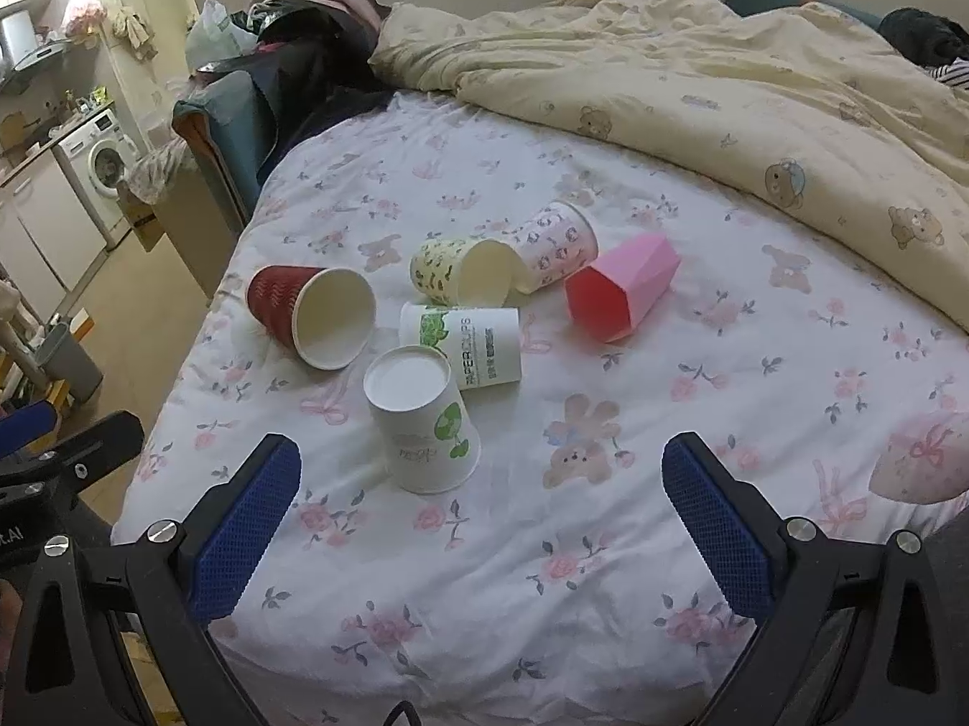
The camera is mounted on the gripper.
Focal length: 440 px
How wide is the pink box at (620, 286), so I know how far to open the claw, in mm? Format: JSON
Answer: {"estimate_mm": 57}
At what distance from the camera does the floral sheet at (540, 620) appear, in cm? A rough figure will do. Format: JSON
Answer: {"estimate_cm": 19}
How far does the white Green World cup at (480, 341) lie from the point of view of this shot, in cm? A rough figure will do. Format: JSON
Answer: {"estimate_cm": 29}
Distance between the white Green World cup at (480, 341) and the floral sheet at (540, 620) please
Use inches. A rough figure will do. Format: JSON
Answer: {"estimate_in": 7}
